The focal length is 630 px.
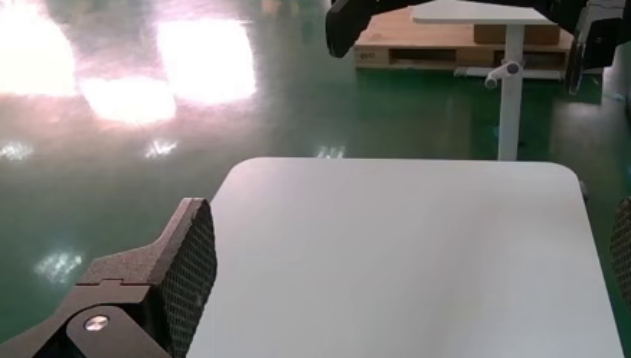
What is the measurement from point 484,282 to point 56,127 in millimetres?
2666

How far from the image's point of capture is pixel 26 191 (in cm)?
259.7

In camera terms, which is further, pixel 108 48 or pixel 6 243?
pixel 108 48

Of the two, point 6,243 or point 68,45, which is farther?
point 68,45

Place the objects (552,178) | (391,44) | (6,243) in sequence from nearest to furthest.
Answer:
(552,178), (6,243), (391,44)

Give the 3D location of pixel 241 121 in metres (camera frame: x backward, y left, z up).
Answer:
(-2.995, 0.344, 0.268)

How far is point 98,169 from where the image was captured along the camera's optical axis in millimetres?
2706

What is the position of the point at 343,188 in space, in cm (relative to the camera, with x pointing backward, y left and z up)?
(-99.3, -4.6, -1.5)

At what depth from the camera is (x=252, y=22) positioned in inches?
161.76

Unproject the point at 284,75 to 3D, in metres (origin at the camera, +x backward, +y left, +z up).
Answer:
(-3.407, 0.161, 0.554)

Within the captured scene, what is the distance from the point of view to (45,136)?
296.2 cm

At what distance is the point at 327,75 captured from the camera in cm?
338.6

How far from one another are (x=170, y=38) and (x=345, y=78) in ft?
4.083

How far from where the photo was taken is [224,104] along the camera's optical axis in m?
3.156

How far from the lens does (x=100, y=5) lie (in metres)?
4.494

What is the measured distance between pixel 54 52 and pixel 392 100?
2.082 m

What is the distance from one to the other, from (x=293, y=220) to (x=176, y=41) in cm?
320.4

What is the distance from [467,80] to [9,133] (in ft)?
7.373

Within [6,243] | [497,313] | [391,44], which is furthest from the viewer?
[391,44]

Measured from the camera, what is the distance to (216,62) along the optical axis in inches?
141.43

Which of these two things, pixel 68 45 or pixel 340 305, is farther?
pixel 68 45

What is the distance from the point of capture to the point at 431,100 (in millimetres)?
3074

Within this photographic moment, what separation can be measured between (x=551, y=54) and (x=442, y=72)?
0.600 meters
